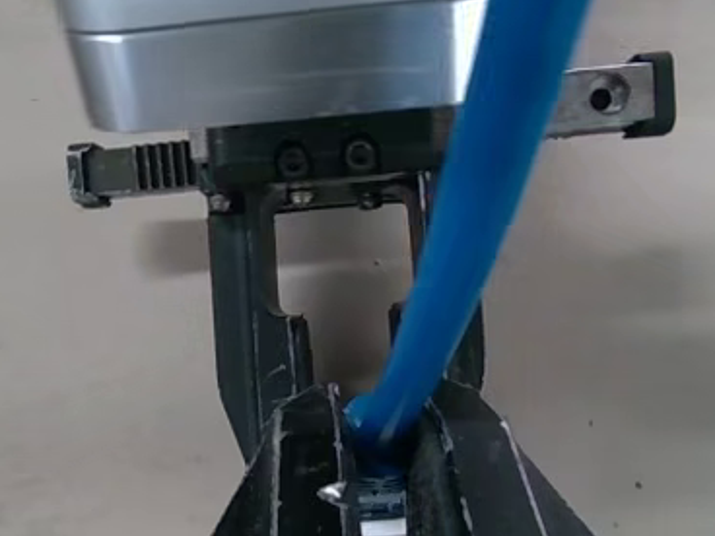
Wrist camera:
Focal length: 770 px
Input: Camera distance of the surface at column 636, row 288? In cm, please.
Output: Roughly 16.2 cm.
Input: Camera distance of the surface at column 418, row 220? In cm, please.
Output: Roughly 13.8 cm.
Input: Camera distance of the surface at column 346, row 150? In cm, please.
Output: Roughly 12.3 cm.
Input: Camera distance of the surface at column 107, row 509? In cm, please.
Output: Roughly 15.0 cm.
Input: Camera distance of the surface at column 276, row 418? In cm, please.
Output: Roughly 8.0 cm.
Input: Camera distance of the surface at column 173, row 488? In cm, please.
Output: Roughly 15.1 cm.
